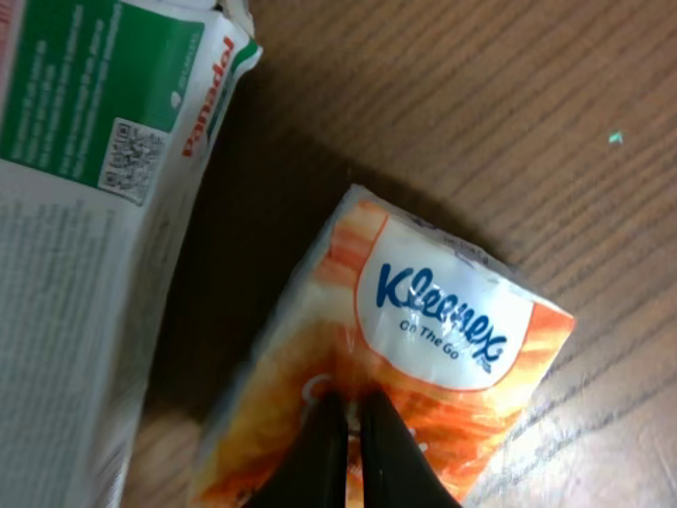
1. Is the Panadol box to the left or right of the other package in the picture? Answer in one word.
Left
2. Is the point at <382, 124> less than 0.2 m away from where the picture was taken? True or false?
true
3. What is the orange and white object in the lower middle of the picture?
A pack of tissues
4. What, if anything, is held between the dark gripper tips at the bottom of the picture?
Nothing
